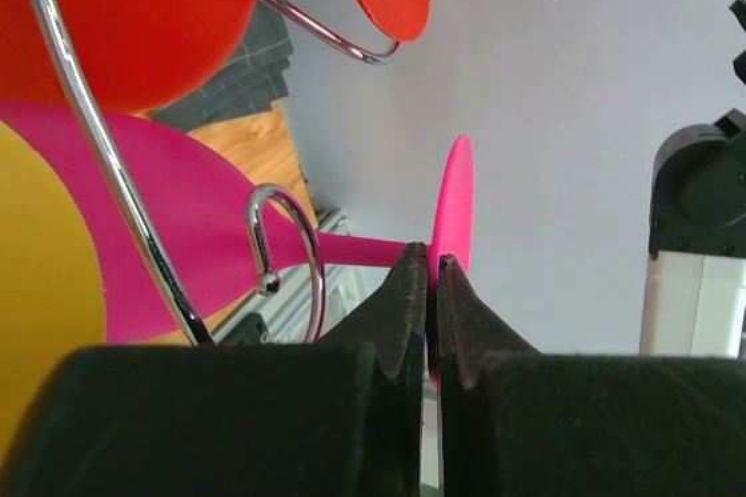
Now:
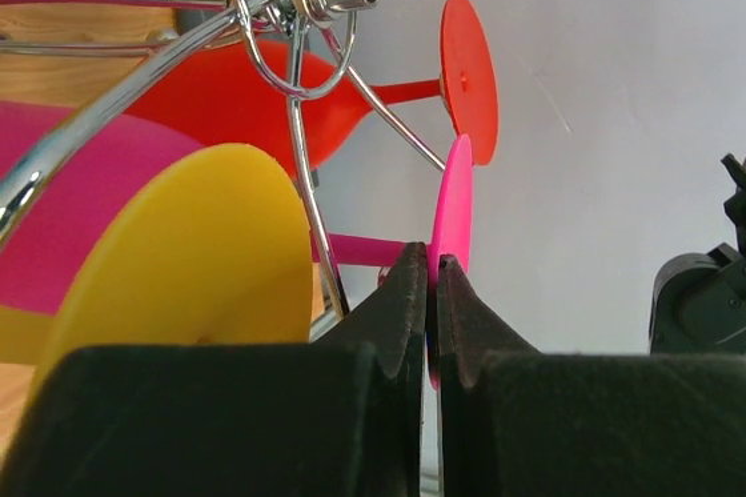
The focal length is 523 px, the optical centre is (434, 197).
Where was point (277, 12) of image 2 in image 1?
out of view
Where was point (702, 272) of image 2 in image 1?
[707, 146]
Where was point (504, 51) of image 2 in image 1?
out of view
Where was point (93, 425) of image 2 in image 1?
on the gripper
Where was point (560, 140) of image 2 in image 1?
[545, 11]
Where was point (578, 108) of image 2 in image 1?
out of view
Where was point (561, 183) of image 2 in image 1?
[551, 61]
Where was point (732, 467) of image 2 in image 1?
on the gripper
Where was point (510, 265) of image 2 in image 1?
[505, 158]
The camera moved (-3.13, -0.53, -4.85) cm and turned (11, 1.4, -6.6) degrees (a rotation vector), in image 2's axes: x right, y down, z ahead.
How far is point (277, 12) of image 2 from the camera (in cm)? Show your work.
Match in image 1: out of view, so can't triangulate
Depth by eye ≈ 14.4 cm
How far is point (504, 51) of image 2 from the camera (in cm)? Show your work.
Match in image 1: out of view, so can't triangulate
Depth by eye ≈ 60.8 cm
